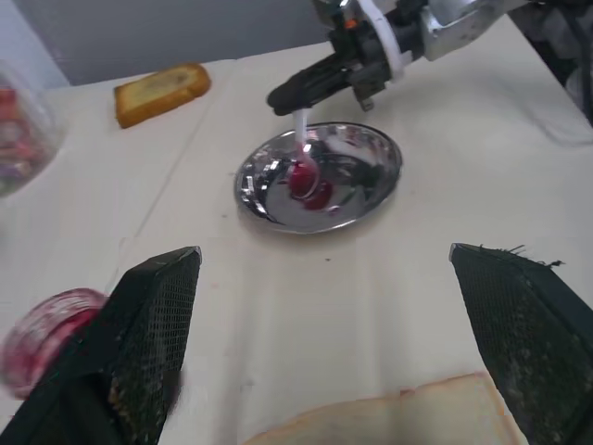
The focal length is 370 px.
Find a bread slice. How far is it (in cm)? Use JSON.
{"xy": [151, 96], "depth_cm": 52.5}
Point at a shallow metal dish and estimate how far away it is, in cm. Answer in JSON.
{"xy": [357, 157], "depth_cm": 32.3}
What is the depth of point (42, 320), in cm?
18.6
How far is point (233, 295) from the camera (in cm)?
26.7
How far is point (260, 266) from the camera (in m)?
0.280
